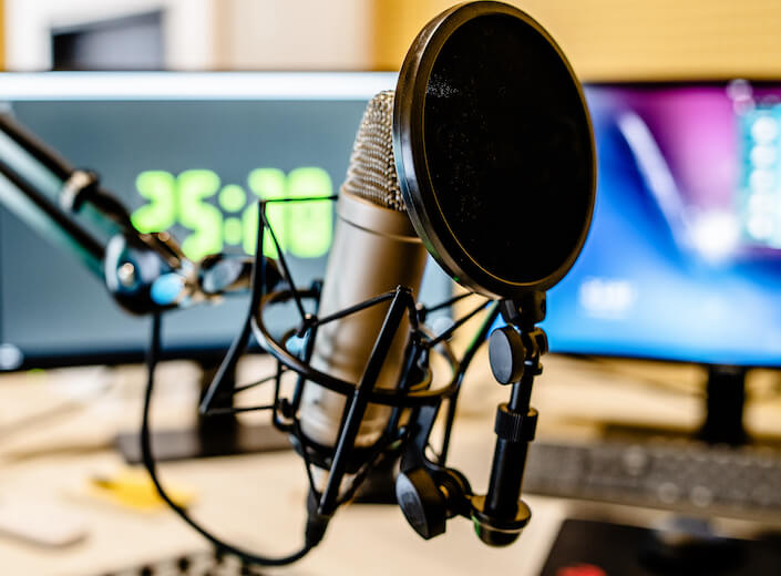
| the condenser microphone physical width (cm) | 5 |
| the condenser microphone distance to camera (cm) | 68 |
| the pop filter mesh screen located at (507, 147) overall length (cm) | 13 |
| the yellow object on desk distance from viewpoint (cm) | 113 |
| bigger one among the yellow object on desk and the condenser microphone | condenser microphone |
